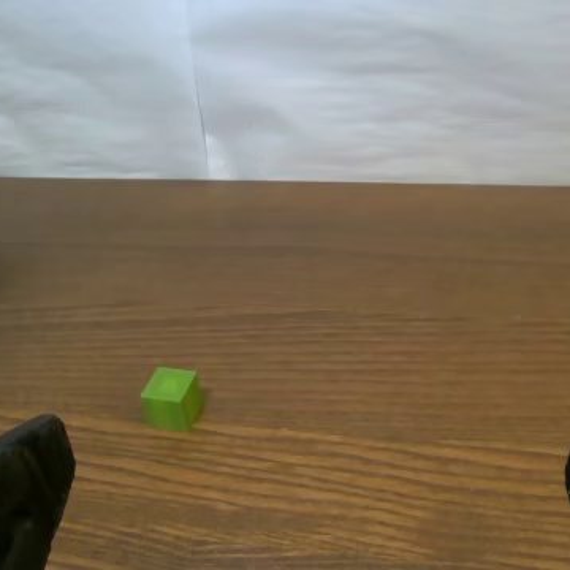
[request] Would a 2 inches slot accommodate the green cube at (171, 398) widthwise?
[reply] yes
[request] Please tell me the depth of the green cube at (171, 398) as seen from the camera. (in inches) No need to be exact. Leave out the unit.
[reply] 12
